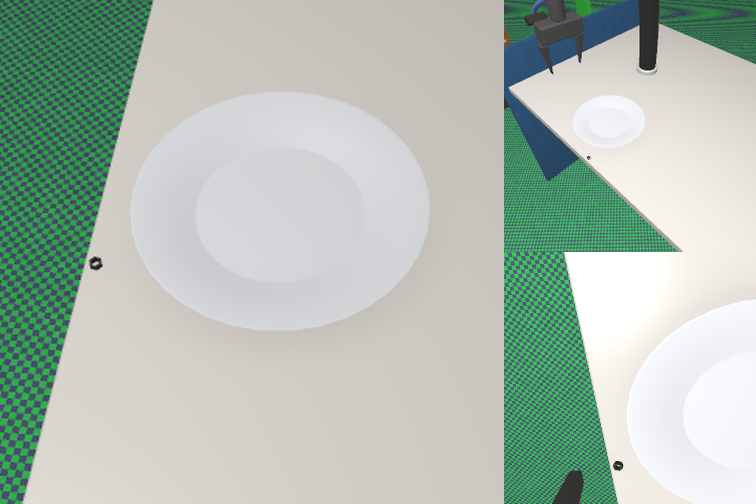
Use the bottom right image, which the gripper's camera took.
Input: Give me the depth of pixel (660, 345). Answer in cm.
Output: 30.0 cm or so.
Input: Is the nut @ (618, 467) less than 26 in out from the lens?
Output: yes
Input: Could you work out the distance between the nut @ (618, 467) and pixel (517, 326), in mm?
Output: roughly 1035 mm
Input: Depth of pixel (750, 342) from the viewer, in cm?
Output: It's about 29.9 cm away.
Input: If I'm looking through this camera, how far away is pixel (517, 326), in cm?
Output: About 133.2 cm.
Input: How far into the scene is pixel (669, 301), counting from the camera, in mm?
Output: 300 mm.
